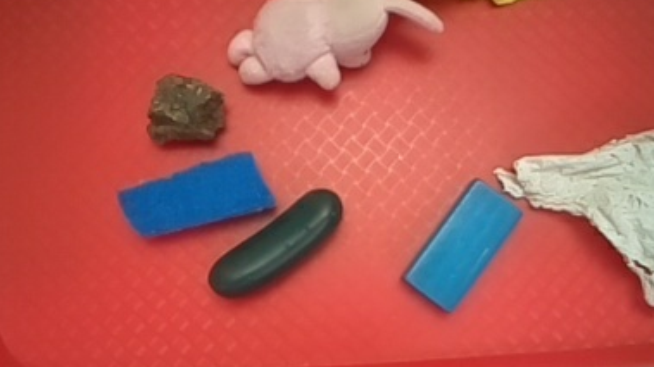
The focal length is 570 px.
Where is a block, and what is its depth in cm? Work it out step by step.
Position in the image: (461, 245)
Edges: (426, 297), (501, 194)
Apparent size = √((501 − 426)² + (297 − 194)²) = 127 px
Physical size ≈ 6.1 cm
Depth = focal length × physical size ÷ apparent size = 570 × 6.1 ÷ 127 = 27.4 cm
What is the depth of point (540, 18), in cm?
29.2
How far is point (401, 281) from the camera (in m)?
0.283
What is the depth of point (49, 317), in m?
0.279
